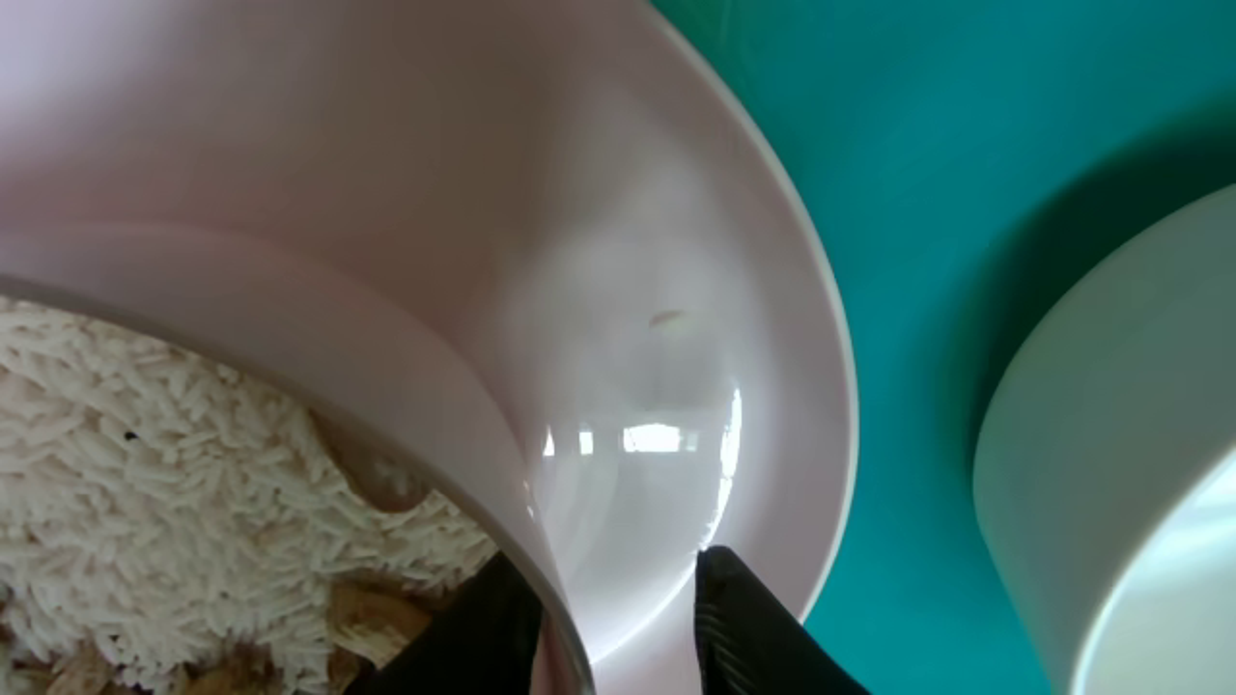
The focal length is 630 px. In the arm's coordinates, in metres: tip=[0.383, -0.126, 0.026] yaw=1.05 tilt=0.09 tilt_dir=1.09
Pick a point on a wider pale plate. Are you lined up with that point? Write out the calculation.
Wider pale plate: pixel (439, 203)
Going straight down, the gripper lands at: (604, 490)
Error right in the image ~ -0.024 m
Error up in the image ~ 0.051 m
Image right, in the arm's axes = (cos(yaw), sin(yaw)) = (cos(1.05), sin(1.05)) = (0.498, 0.867)
Image up, in the arm's axes = (-sin(yaw), cos(yaw)) = (-0.867, 0.498)
Move = error right * image right + error up * image up = -0.024 * (0.498, 0.867) + 0.051 * (-0.867, 0.498) = (-0.056, 0.005) m
New position = tip + move = (0.383, -0.126) + (-0.056, 0.005) = (0.327, -0.121) m
Distance to move = sqrt((-0.056)**2 + 0.005**2) = 0.056 m
Lined up (within 0.02 m)? 0.056 >= 0.02, so no
